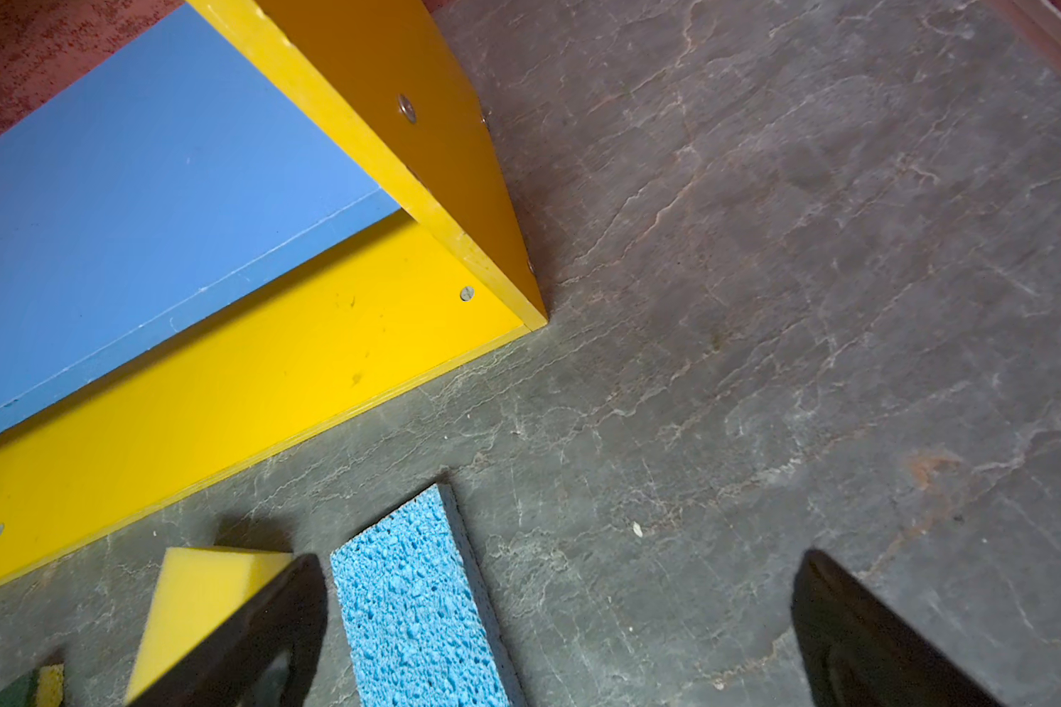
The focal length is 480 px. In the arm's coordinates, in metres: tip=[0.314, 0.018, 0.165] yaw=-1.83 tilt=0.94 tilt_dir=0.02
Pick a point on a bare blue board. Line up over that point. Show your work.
Bare blue board: pixel (169, 185)
Going straight down, the gripper lands at: (667, 566)
Offset right in the image ≈ -0.182 m
Offset up in the image ≈ 0.142 m
Image right, in the arm's axes = (cos(yaw), sin(yaw)) = (cos(-1.83), sin(-1.83)) = (-0.256, -0.967)
Image up, in the arm's axes = (-sin(yaw), cos(yaw)) = (0.967, -0.256)
Move = offset right × image right + offset up × image up = -0.182 × (-0.256, -0.967) + 0.142 × (0.967, -0.256) = (0.184, 0.140) m
New position = tip + move = (0.314, 0.018) + (0.184, 0.140) = (0.498, 0.158) m
Distance to move = √(0.184² + 0.140²) = 0.231 m
Lined up before the move (within 0.02 m)? 0.231 ≥ 0.02, so no
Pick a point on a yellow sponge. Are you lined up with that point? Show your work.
Yellow sponge: pixel (212, 579)
Going straight down, the gripper lands at: (667, 566)
Offset right in the image ≈ -0.254 m
Offset up in the image ≈ -0.010 m
Image right, in the arm's axes = (cos(yaw), sin(yaw)) = (cos(-1.83), sin(-1.83)) = (-0.256, -0.967)
Image up, in the arm's axes = (-sin(yaw), cos(yaw)) = (0.967, -0.256)
Move = offset right × image right + offset up × image up = -0.254 × (-0.256, -0.967) + (-0.010) × (0.967, -0.256) = (0.055, 0.248) m
New position = tip + move = (0.314, 0.018) + (0.055, 0.248) = (0.369, 0.266) m
Distance to move = √(0.055² + 0.248²) = 0.254 m
Lined up (within 0.02 m)? 0.254 ≥ 0.02, so no
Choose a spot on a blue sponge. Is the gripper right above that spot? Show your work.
Blue sponge: pixel (439, 688)
Going straight down, the gripper lands at: (667, 566)
Offset right in the image ≈ -0.112 m
Offset up in the image ≈ -0.051 m
Image right, in the arm's axes = (cos(yaw), sin(yaw)) = (cos(-1.83), sin(-1.83)) = (-0.256, -0.967)
Image up, in the arm's axes = (-sin(yaw), cos(yaw)) = (0.967, -0.256)
Move = offset right × image right + offset up × image up = -0.112 × (-0.256, -0.967) + (-0.051) × (0.967, -0.256) = (-0.021, 0.121) m
New position = tip + move = (0.314, 0.018) + (-0.021, 0.121) = (0.293, 0.139) m
Distance to move = √((-0.021)² + 0.121²) = 0.123 m
Lined up (within 0.02 m)? 0.123 ≥ 0.02, so no
